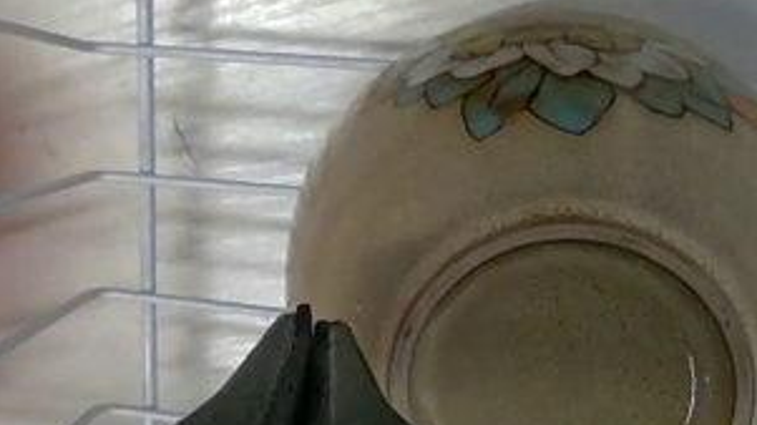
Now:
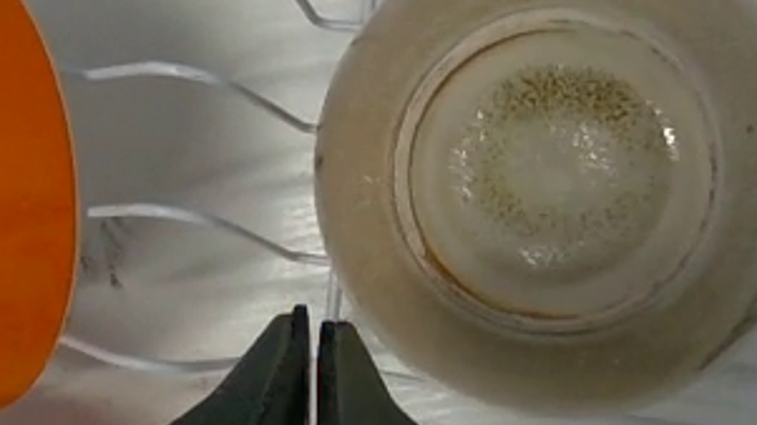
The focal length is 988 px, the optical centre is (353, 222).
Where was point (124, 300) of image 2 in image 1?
out of view
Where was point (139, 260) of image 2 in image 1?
out of view
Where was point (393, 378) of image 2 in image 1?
out of view
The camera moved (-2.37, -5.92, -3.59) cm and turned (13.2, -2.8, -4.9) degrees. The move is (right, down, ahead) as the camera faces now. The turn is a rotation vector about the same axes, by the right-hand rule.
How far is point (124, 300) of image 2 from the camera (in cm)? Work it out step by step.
Match in image 1: out of view, so can't triangulate
Estimated depth ≈ 29.6 cm
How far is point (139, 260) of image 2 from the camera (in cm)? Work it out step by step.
Match in image 1: out of view, so can't triangulate
Estimated depth ≈ 29.4 cm
